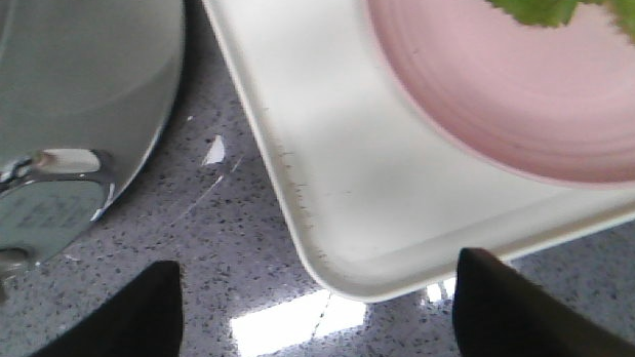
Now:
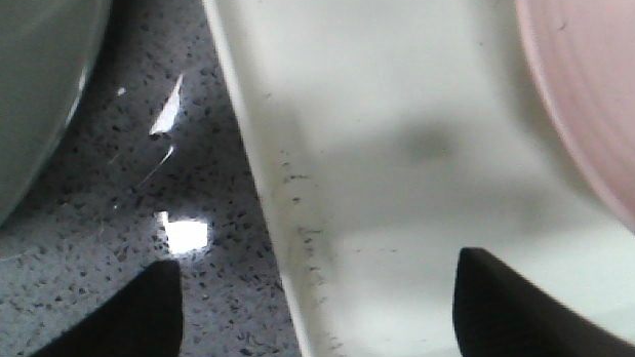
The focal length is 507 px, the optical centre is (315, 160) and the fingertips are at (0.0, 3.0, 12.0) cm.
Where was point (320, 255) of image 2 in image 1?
[307, 199]
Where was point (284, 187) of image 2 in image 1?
[280, 159]
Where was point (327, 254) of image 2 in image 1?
[311, 198]
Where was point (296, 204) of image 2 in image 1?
[288, 169]
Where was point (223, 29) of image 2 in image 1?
[241, 84]
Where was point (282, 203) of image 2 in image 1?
[280, 169]
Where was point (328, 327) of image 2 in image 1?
[316, 244]
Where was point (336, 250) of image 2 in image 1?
[316, 196]
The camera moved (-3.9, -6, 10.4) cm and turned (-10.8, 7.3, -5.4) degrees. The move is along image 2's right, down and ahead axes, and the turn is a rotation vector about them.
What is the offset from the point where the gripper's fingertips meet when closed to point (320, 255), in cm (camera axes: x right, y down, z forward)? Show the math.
In image 1: (307, 199)
Lens distortion: small
With the camera's turn undone = (307, 199) rotated by (10.8, -7.3, 5.4) degrees = (243, 99)
Parallax in y = 99 − 255 = -156 px
Pixels from centre = 99 − 160 = -61 px
Depth = (focal length × move down − pixels from centre × move ahead) ÷ parallax = (507 × (-6) − (-61) × 10.4) ÷ (-156) = (-3042 − (-634.4)) ÷ (-156) = -2407.6 ÷ (-156) = 15.4 cm
Right of the camera = (x − centre x) × depth ÷ focal length = (320 − 315) × 15.4 ÷ 507 = 0.2 cm
Down from the camera = (y − centre y) × depth ÷ focal length = (255 − 160) × 15.4 ÷ 507 = 2.9 cm
From the fingertips = (right, down, depth) − fingertips = (0.2, 2.9, 15.4) − (0.0, 3.0, 12.0) = (0.2, -0.1, 3.4) cm
Is that point where the fingertips would close? no
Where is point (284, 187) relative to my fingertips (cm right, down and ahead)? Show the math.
In image 1: (280, 159)
Lens distortion: small
With the camera's turn undone = (280, 159) rotated by (10.8, -7.3, 5.4) degrees = (218, 55)
Parallax in y = 55 − 187 = -132 px
Pixels from centre = 55 − 160 = -105 px
Depth = (focal length × move down − pixels from centre × move ahead) ÷ parallax = (507 × (-6) − (-105) × 10.4) ÷ (-132) = (-3042 − (-1092)) ÷ (-132) = -1950 ÷ (-132) = 14.8 cm
Right of the camera = (x − centre x) × depth ÷ focal length = (284 − 315) × 14.8 ÷ 507 = -0.9 cm
Down from the camera = (y − centre y) × depth ÷ focal length = (187 − 160) × 14.8 ÷ 507 = 0.8 cm
From the fingertips = (right, down, depth) − fingertips = (-0.9, 0.8, 14.8) − (0.0, 3.0, 12.0) = (-0.9, -2.2, 2.8) cm
Is that point where the fingertips would close? no
